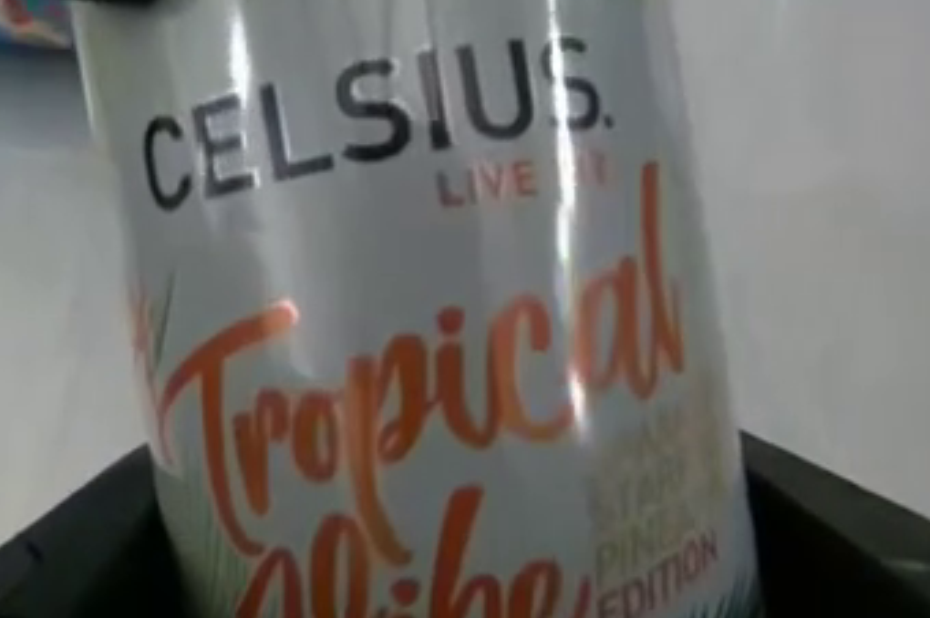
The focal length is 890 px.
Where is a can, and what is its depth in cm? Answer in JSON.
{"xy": [387, 94], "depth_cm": 6.2}
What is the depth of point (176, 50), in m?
0.066
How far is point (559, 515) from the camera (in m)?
0.063
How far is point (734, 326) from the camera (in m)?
0.182
